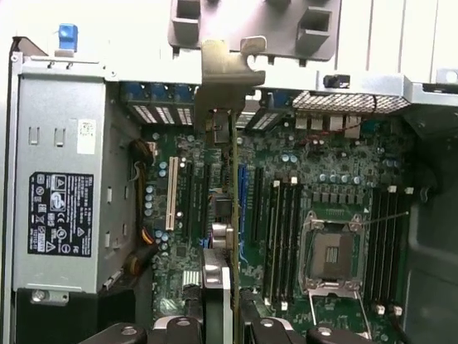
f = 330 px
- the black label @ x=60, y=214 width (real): 49 millimetres
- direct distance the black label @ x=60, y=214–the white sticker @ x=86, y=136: 63 millimetres
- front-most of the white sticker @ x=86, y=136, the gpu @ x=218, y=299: the gpu
